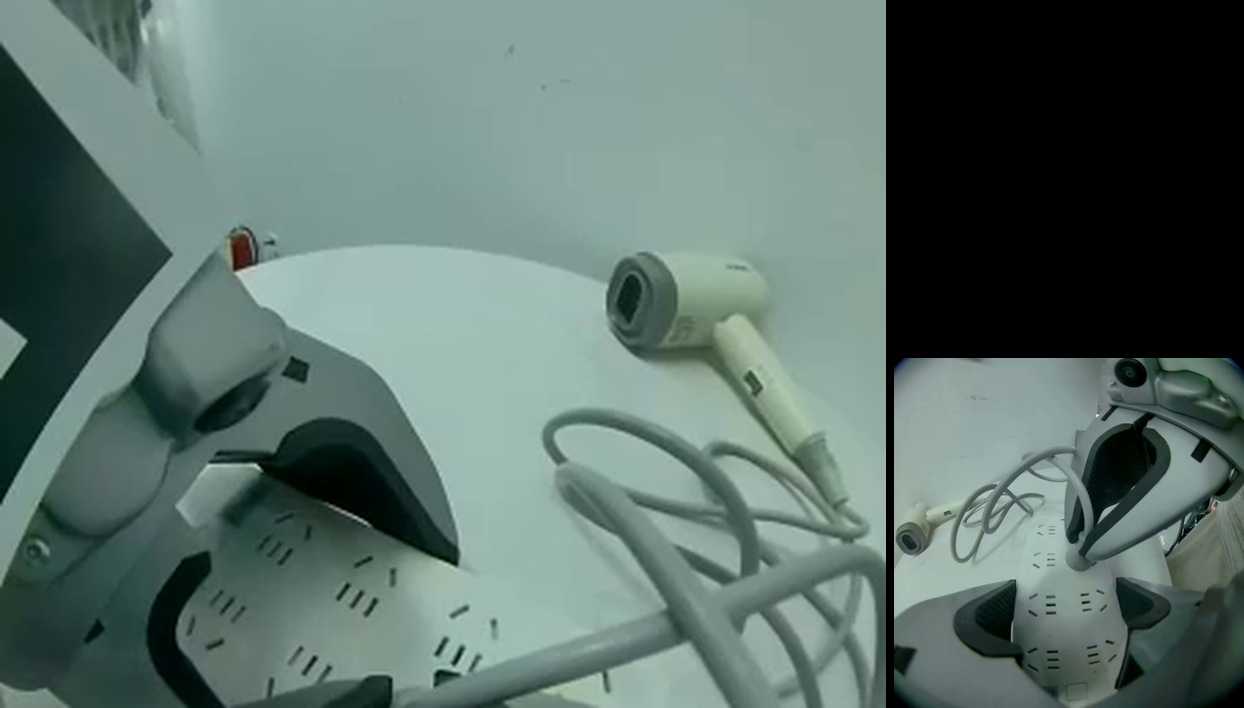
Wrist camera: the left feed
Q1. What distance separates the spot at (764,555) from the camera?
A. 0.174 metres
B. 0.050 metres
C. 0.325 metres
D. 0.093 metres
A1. A

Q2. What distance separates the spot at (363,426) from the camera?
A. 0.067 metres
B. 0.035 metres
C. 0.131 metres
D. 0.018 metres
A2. C

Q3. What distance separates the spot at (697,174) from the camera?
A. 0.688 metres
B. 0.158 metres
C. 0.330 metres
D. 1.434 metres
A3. C

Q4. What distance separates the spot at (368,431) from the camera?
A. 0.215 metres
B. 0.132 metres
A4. B

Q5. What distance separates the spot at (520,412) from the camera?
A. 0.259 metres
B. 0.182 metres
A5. A

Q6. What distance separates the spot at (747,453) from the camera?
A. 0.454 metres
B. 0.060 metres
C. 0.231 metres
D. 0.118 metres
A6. C

